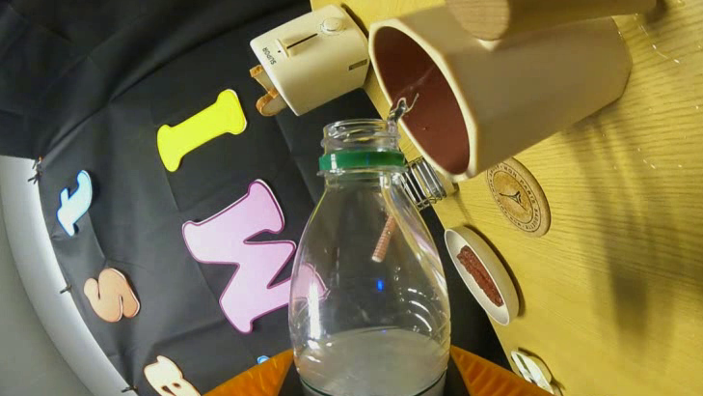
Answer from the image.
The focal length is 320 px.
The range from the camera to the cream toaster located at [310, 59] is 15.5 inches.
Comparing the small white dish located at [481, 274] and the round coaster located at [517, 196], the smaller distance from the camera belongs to the round coaster.
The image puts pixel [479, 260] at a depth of 16.6 inches.
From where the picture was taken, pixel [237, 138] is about 30.2 inches away.
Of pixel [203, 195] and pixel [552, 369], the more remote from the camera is pixel [203, 195].
